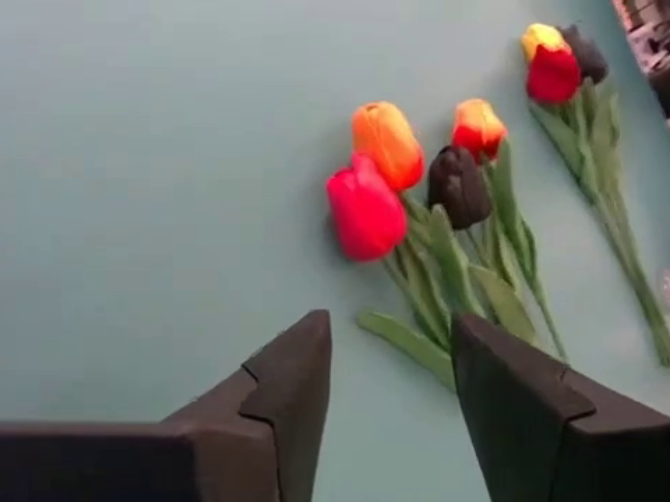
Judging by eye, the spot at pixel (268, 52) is 0.221 m from the camera.
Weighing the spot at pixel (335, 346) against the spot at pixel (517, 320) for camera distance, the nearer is the spot at pixel (335, 346).
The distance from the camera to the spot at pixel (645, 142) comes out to 0.488 m.
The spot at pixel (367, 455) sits 0.201 m from the camera.
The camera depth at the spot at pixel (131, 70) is 0.179 m.
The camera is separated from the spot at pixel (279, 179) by 0.208 m.
